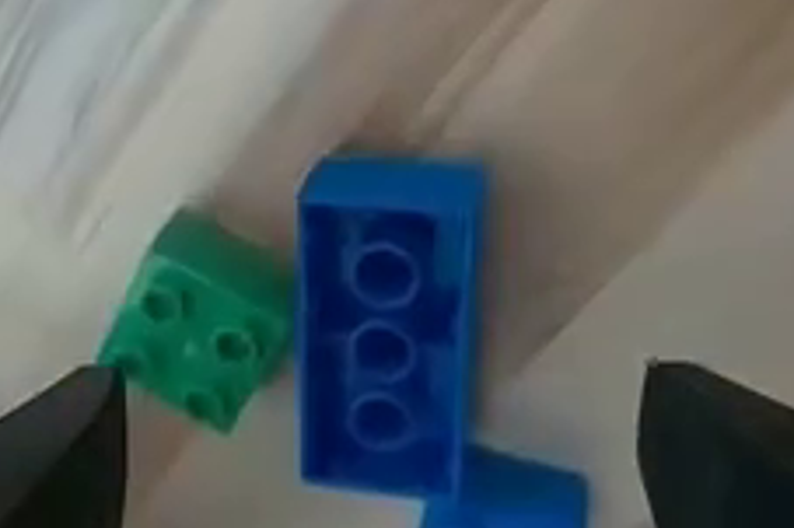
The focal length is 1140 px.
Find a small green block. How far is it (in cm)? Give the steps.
Location: (208, 316)
Edge pixels: (167, 404), (249, 241)
Apparent size = sqrt((249 - 167)**2 + (404 - 241)**2) = 182 px
Physical size ~ 3.8 cm
Depth = focal length * physical size / apparent size = 1140 * 3.8 / 182 = 23.8 cm
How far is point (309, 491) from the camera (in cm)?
26.6
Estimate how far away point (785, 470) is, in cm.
8.1
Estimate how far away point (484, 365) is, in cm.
24.1
